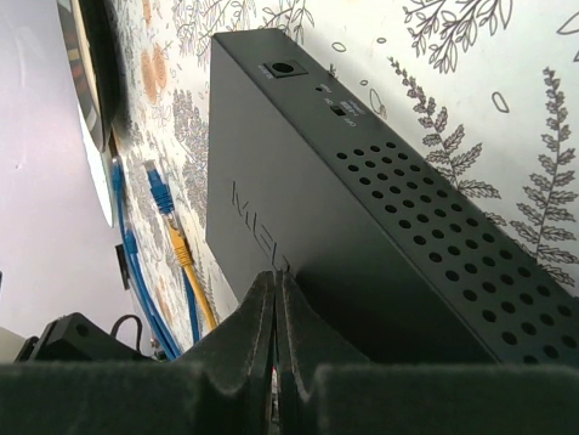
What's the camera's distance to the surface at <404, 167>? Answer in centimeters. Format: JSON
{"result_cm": 11}
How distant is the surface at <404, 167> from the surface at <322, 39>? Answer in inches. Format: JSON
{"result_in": 2}
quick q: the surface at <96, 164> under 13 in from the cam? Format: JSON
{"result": false}
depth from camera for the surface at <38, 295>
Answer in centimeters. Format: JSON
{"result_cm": 78}
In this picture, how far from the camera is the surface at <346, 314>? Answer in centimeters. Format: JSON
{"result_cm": 12}
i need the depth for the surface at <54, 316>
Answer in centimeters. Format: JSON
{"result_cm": 80}
